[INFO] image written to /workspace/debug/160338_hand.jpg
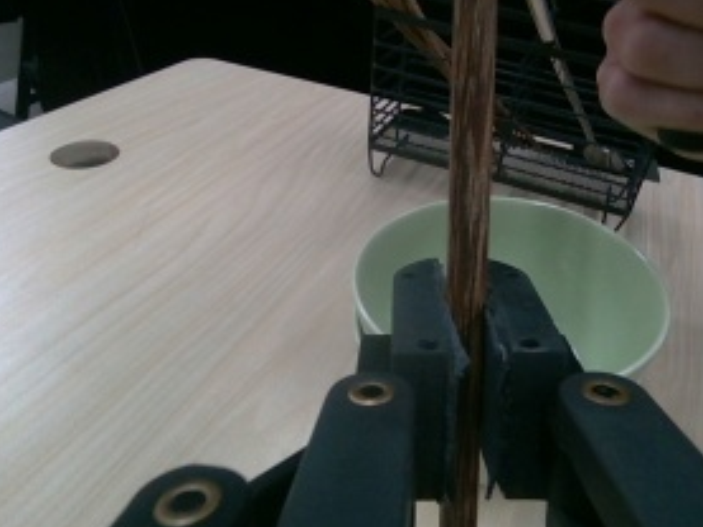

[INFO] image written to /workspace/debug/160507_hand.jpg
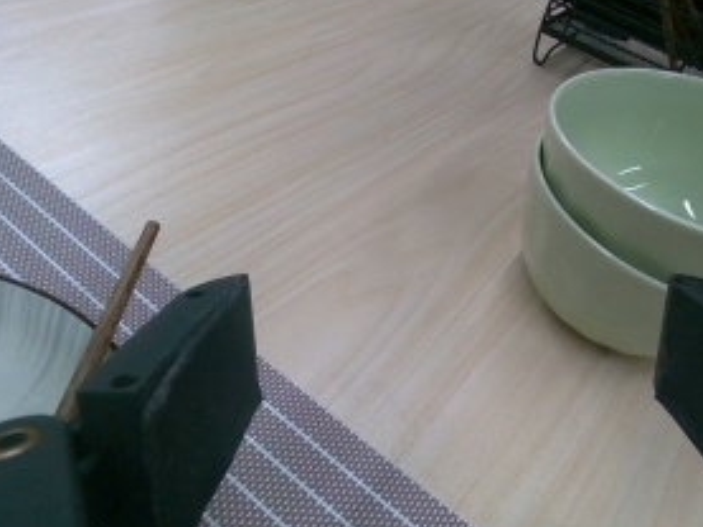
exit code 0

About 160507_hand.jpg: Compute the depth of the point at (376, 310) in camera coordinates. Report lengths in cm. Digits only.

23.2

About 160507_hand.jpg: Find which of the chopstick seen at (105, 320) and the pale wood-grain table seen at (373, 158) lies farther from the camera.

pale wood-grain table

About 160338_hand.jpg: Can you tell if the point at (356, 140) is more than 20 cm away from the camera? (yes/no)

Yes

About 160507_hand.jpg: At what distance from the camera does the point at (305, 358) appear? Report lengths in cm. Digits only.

21.2

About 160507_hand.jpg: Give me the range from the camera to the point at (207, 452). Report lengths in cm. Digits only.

8.0

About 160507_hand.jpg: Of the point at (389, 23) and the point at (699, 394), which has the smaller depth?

point at (699, 394)

